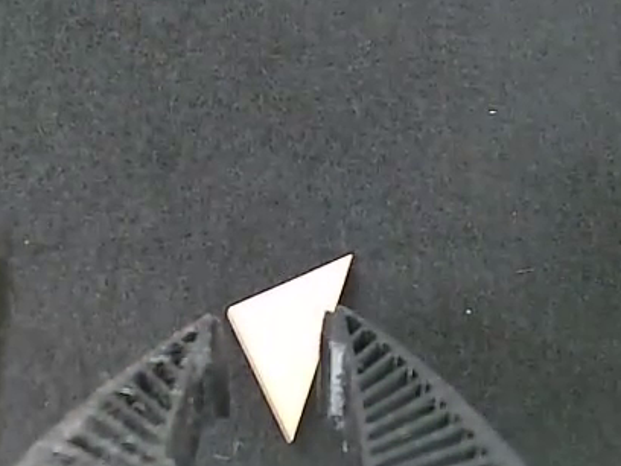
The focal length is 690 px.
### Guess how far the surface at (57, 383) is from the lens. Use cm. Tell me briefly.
The surface at (57, 383) is at a depth of 15.9 centimetres.

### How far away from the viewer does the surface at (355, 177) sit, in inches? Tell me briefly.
In this image, the depth of the surface at (355, 177) is roughly 7.4 inches.

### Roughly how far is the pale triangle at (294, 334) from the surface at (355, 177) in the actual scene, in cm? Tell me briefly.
Between the pale triangle at (294, 334) and the surface at (355, 177), the distance is 4.9 centimetres.

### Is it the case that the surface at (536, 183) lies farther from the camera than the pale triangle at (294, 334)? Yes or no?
yes

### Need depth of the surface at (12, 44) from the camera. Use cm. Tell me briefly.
The z-distance from the camera to the surface at (12, 44) is 18.6 centimetres.

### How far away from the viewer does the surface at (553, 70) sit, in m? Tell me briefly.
The surface at (553, 70) lies at roughly 0.211 metres from the camera.

